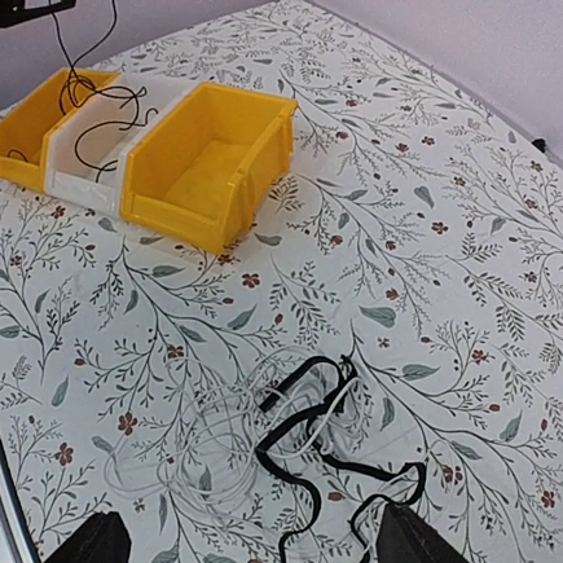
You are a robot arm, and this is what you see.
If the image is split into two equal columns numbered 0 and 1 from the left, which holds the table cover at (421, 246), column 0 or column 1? Column 1
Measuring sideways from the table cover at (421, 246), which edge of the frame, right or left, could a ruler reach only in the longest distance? Left
